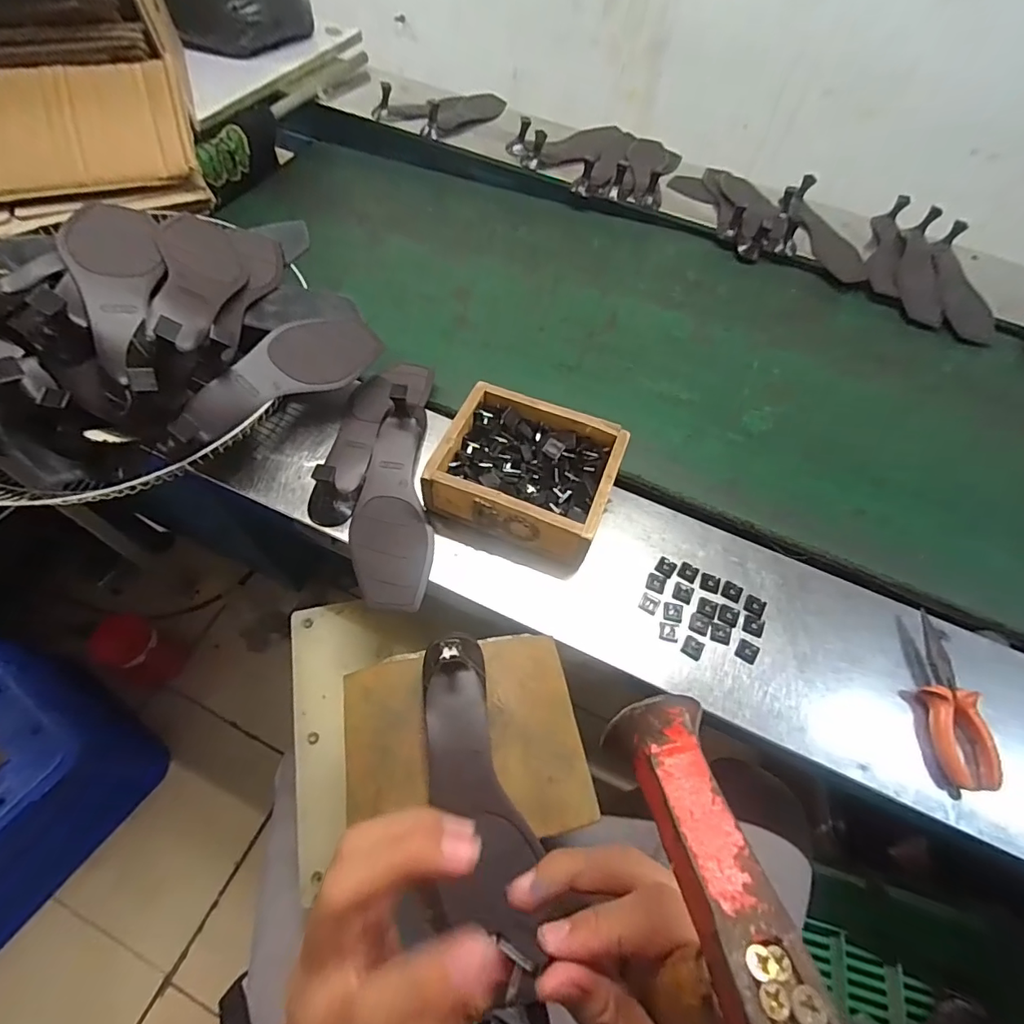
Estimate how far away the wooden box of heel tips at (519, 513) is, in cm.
54.4
